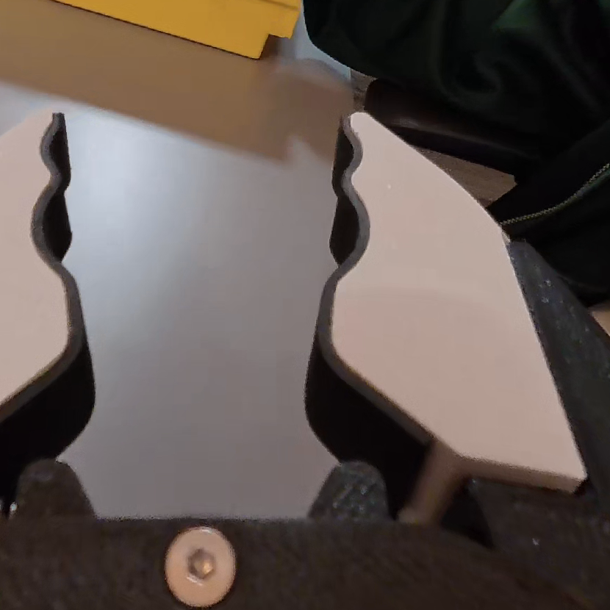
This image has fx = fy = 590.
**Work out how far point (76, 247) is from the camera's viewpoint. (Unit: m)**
0.249 metres

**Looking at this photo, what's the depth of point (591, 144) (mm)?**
369 millimetres

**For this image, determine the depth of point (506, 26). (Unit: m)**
0.395 metres

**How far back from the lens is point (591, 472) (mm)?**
72 millimetres

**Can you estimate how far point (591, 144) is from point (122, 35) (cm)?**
32.0 centimetres

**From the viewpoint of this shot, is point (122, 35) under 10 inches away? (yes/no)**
no

